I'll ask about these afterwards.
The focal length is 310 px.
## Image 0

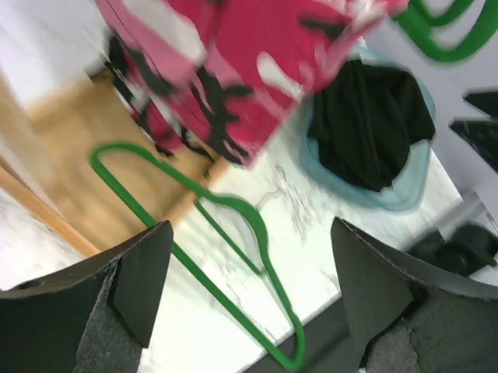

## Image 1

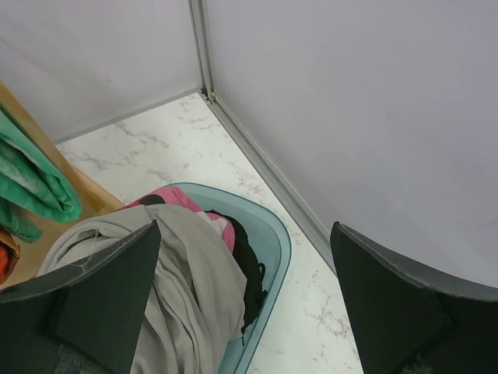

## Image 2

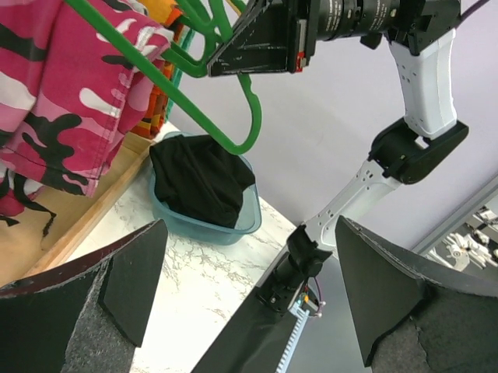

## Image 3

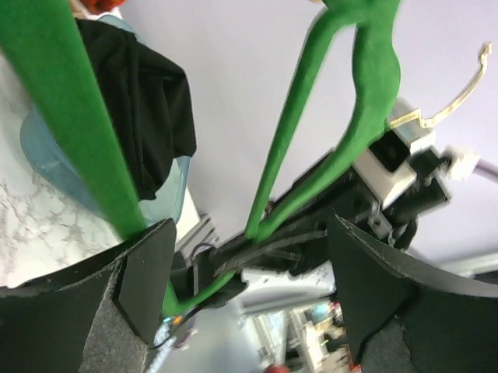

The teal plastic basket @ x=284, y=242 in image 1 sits 404 mm from the camera.
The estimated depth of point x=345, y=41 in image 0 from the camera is 214 mm.
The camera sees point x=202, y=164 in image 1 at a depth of 606 mm.
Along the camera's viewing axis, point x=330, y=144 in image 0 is 553 mm out.
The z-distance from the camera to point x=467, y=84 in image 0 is 696 mm.
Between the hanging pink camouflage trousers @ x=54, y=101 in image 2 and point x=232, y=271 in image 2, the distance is 447 mm.
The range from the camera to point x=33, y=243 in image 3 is 336 mm.
